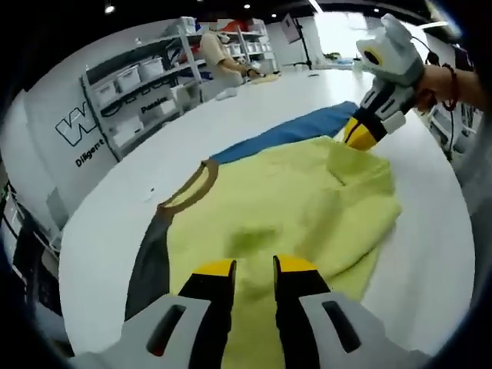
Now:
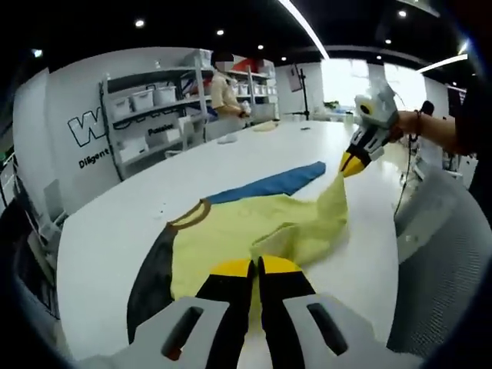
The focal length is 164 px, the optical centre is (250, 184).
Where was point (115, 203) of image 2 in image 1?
[106, 192]
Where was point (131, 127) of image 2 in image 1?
[122, 110]
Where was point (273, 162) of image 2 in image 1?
[289, 106]
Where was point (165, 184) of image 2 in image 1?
[158, 155]
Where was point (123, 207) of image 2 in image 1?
[112, 195]
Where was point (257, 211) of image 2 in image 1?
[292, 166]
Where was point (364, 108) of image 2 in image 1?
moved
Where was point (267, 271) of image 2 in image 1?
on the gripper
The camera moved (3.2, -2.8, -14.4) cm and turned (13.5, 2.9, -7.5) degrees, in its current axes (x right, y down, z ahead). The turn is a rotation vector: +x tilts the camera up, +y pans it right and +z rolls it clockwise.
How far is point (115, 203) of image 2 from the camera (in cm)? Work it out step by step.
Same point in image 1: (106, 192)
Lens distortion: too large to triangulate
Depth ≈ 52.7 cm
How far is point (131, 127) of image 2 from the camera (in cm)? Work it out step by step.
Same point in image 1: (122, 110)
Lens distortion: too large to triangulate
Depth ≈ 193.1 cm
